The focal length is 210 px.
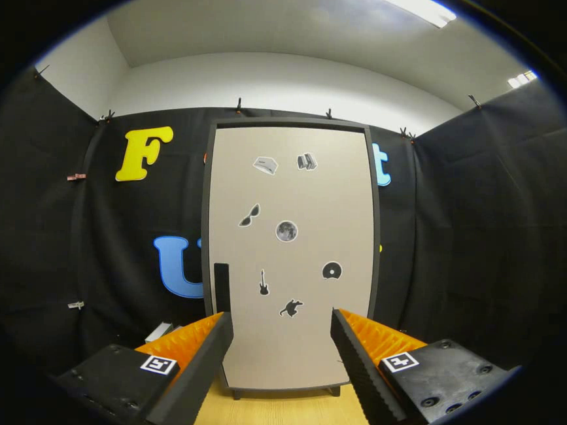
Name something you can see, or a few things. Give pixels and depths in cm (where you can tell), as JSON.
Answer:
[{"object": "wooden tabletop", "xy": [256, 420]}, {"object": "closed cabinet door", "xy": [289, 254], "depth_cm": 42.4}]

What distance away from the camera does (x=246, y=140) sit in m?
0.455

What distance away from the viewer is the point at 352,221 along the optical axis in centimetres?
43.5

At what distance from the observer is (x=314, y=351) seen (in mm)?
396

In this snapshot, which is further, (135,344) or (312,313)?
(135,344)

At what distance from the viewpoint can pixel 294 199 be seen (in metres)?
0.440

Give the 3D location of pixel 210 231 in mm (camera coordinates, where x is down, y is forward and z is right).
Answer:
(45, 425, -151)

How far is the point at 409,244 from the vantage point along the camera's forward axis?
1.068m

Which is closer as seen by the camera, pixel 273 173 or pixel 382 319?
pixel 273 173

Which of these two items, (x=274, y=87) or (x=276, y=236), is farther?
(x=274, y=87)

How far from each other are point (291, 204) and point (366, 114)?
1185mm

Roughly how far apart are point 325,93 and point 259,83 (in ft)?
1.410

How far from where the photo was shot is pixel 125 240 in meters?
0.795

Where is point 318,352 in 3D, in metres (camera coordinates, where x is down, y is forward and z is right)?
(0.374, 0.396, 0.084)

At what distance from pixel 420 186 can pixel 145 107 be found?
178.1 centimetres

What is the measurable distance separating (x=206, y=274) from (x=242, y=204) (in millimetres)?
186

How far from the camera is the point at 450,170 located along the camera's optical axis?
899 millimetres

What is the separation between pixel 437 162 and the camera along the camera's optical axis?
98.8 centimetres
